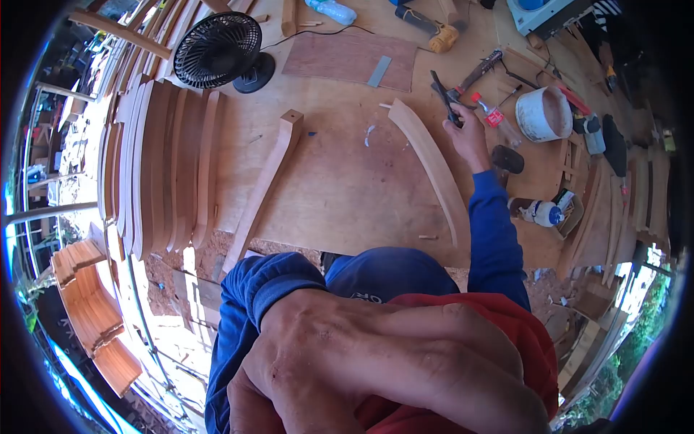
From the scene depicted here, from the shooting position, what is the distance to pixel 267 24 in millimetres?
535

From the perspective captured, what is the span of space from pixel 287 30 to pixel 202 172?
0.516 metres

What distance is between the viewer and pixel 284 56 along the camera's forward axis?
1.773 ft

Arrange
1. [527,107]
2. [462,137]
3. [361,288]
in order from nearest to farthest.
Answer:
1. [361,288]
2. [462,137]
3. [527,107]

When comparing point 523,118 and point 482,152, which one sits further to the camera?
point 523,118

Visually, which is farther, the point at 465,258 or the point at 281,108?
the point at 281,108

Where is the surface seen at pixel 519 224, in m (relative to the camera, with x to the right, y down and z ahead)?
(0.513, 0.049, 0.500)

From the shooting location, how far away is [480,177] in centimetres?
34.6

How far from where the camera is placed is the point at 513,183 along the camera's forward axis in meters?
0.475

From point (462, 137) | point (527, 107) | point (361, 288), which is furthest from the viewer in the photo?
point (527, 107)

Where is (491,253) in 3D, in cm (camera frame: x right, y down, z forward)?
(27.6, 8.4, 34.4)

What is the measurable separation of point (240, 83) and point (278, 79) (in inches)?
5.00

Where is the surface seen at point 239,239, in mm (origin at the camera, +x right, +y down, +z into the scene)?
(-294, 88, 572)

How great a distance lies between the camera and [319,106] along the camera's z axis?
0.555 m

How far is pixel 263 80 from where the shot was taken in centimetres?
55.4

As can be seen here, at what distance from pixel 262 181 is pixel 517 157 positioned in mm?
690

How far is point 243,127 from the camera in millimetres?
586

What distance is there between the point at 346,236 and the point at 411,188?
0.695 ft

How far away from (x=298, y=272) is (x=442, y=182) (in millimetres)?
428

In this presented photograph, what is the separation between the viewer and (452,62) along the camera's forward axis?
1.665ft

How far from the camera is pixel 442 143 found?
1.670 ft

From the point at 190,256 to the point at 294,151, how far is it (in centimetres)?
155.6
